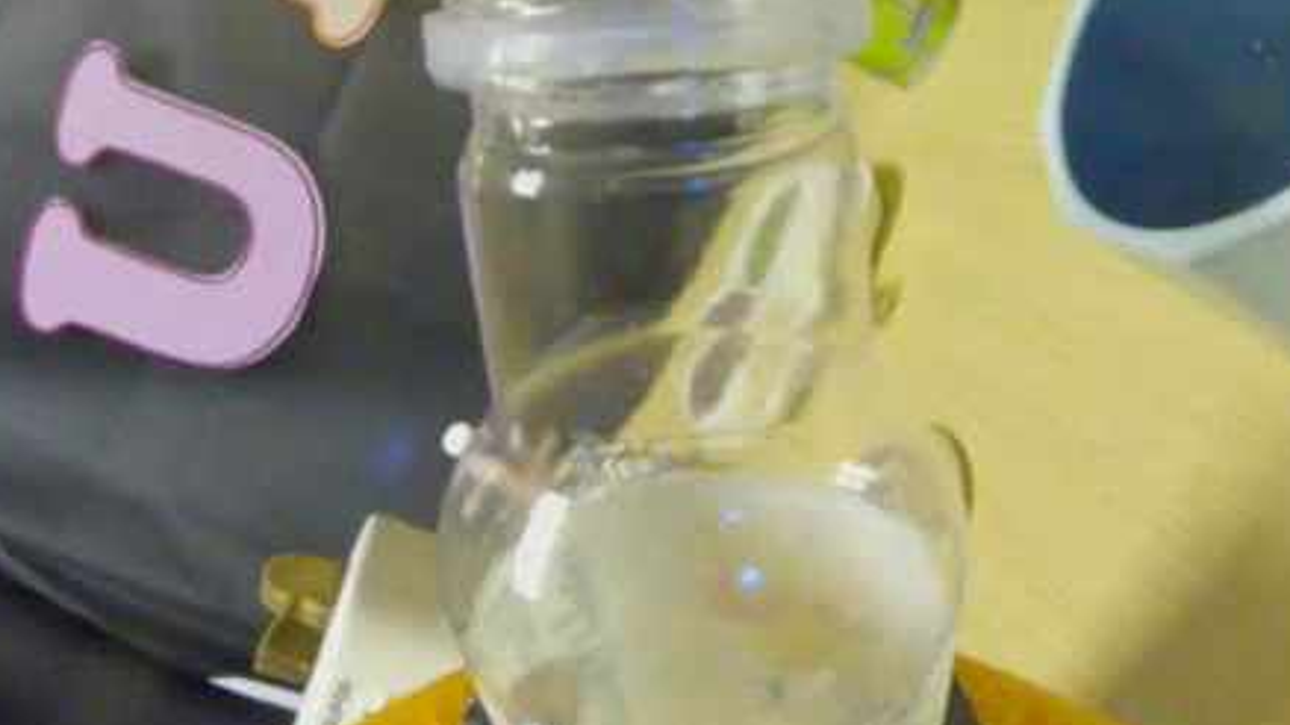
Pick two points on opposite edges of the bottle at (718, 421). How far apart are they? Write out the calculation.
Physical span ≈ 4.6 cm
Edges: (472, 425), (905, 418)
Span in the image = √((905 - 472)² + (425 - 418)²) = 433 px
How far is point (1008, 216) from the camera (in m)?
0.367
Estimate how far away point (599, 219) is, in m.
0.085
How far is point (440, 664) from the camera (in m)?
0.417
